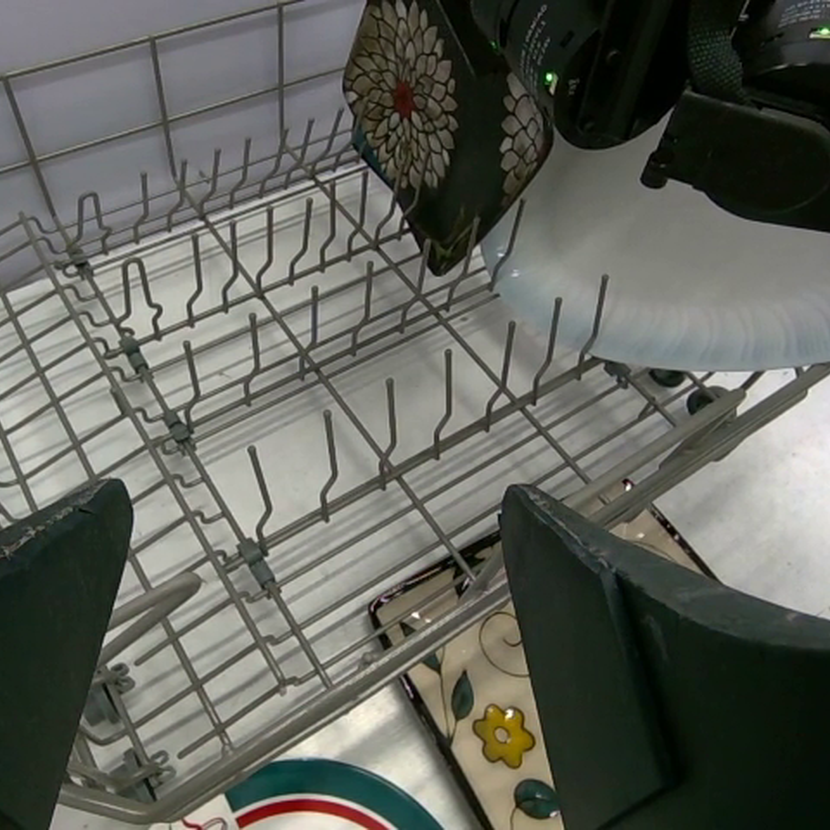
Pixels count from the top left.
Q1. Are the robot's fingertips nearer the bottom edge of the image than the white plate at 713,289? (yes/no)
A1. yes

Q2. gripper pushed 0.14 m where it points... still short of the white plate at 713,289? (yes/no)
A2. yes

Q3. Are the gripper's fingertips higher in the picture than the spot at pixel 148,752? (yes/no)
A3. yes

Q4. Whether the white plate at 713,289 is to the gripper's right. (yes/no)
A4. yes

